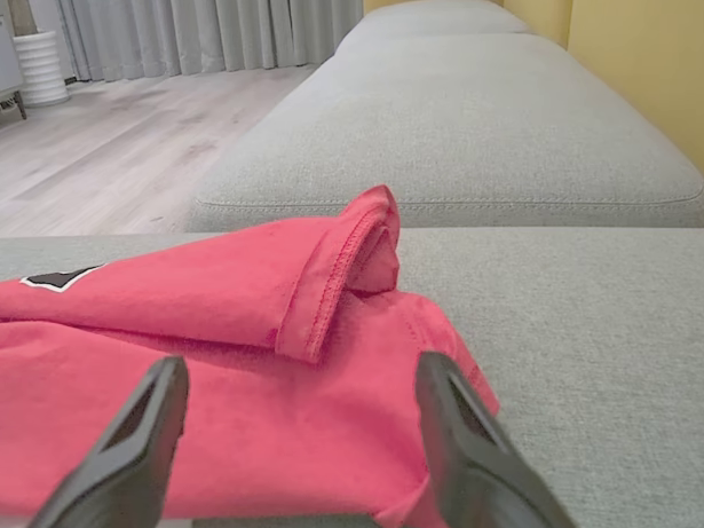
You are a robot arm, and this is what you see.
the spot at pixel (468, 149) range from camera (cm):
62
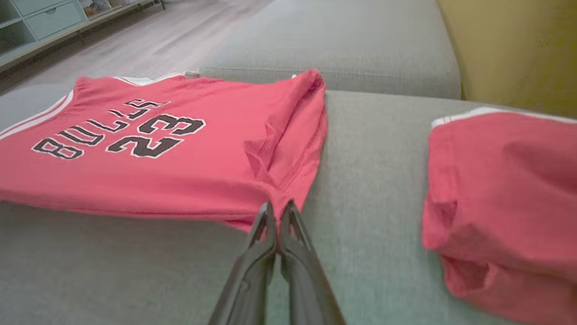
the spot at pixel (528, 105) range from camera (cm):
40
